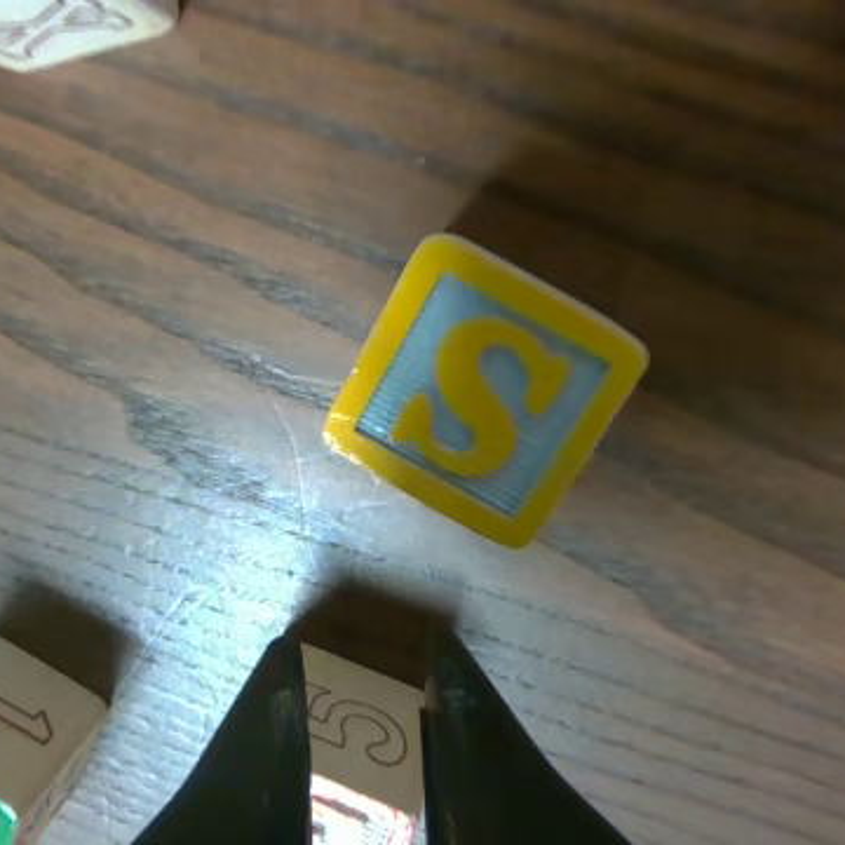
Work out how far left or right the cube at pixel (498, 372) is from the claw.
Right 1.9 centimeters.
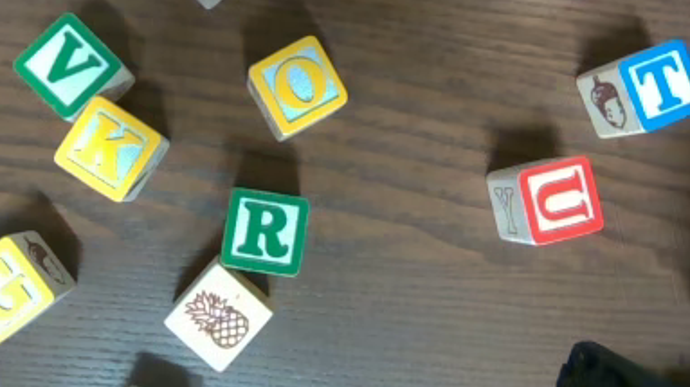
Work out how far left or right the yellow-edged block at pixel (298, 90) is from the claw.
Right 1.0 centimeters.
